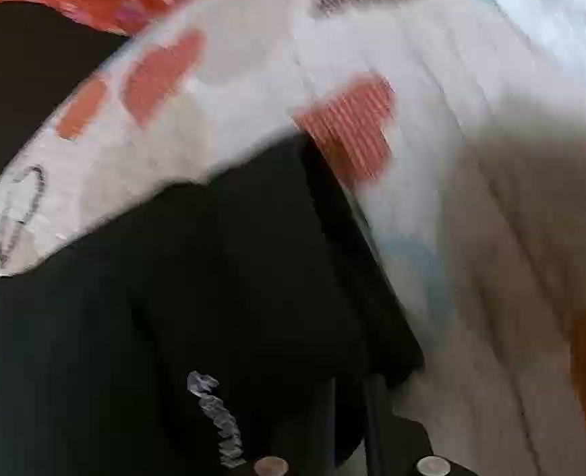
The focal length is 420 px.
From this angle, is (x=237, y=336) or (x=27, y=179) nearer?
(x=237, y=336)

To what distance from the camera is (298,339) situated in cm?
14.1

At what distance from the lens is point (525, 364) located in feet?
0.433

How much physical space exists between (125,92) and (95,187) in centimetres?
9.7

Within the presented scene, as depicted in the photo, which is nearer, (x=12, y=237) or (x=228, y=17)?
(x=228, y=17)

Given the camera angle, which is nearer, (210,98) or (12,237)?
(210,98)

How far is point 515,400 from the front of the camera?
5.08 inches

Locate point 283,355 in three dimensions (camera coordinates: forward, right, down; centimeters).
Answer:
(14.1, -0.4, 4.1)

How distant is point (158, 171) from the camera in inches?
10.15

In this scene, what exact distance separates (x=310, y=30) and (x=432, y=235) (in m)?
0.160

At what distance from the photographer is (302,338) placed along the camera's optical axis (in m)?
0.141

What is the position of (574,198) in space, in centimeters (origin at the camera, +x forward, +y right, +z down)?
(14.2, 11.4, -1.9)

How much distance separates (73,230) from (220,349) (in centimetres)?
19.9

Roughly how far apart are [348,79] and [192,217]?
11.3cm

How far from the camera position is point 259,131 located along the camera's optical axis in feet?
0.753

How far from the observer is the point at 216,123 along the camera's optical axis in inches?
9.81

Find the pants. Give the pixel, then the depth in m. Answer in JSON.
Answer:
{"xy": [132, 352], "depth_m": 0.162}

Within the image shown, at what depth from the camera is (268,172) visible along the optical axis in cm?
17.2
